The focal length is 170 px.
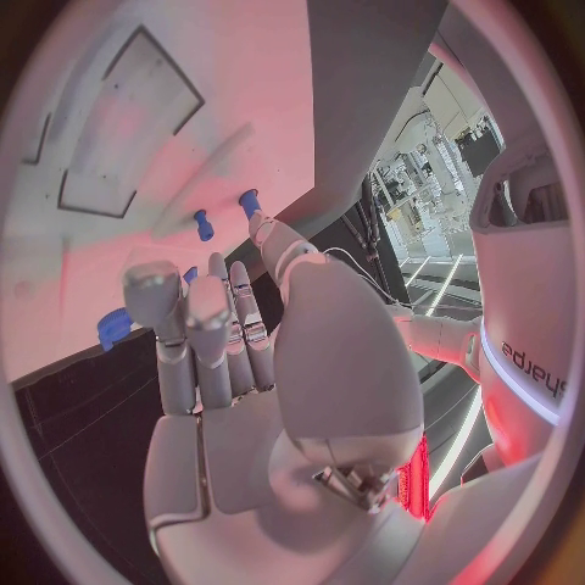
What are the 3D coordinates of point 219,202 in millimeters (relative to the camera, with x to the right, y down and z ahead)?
(-61, -65, 136)

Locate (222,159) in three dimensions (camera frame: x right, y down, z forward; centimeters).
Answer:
(-4.5, -7.5, 9.6)

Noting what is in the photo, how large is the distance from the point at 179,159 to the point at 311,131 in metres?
0.115

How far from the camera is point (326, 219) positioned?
0.521m

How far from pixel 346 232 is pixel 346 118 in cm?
55.9

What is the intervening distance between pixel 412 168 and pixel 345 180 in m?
3.568

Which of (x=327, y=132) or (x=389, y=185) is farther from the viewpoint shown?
(x=389, y=185)

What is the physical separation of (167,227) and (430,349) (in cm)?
54.3

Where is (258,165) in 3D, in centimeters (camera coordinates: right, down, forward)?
(-2.4, -8.9, 12.7)

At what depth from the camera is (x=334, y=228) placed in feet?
2.134

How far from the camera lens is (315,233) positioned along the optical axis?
1.987 feet

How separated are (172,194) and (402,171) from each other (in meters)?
4.014

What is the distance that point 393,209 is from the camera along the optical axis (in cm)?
265.0

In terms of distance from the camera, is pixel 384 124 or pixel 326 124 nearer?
pixel 326 124

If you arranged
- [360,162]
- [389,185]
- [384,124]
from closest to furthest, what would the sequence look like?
[384,124], [360,162], [389,185]

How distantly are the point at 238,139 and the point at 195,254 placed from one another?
0.130 m

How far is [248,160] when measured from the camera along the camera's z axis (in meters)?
0.115

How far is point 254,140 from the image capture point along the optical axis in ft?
0.330

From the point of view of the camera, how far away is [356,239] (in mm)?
647

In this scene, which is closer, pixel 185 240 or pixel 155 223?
pixel 155 223

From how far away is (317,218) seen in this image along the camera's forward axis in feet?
1.445

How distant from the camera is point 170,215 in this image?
10.7 centimetres

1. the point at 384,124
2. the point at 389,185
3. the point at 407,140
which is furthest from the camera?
the point at 389,185
